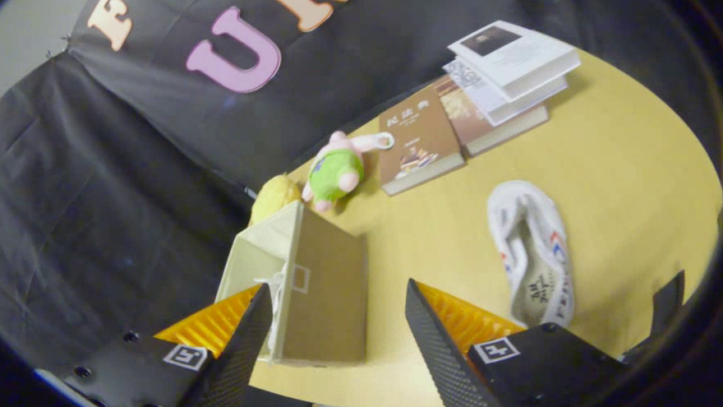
1. Say whether point (253, 202) is located less than 50 centimetres from the camera that shot this.
no
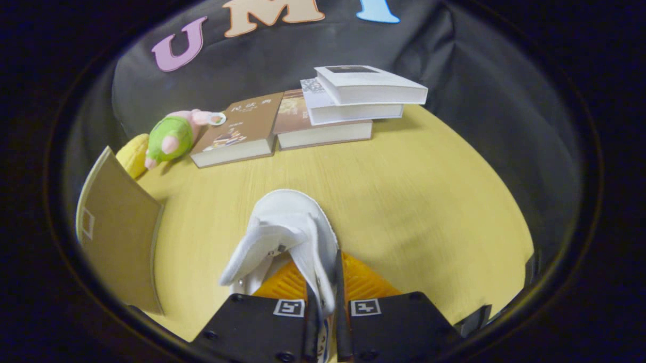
2. Say whether point (408, 141) is located less than 23 centimetres from the camera that shot this.
no
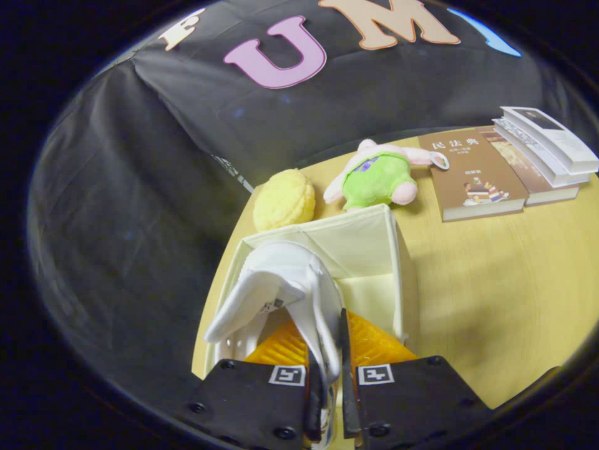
3. Say whether point (350, 140) is located less than 100 centimetres from the camera that shot this.
yes
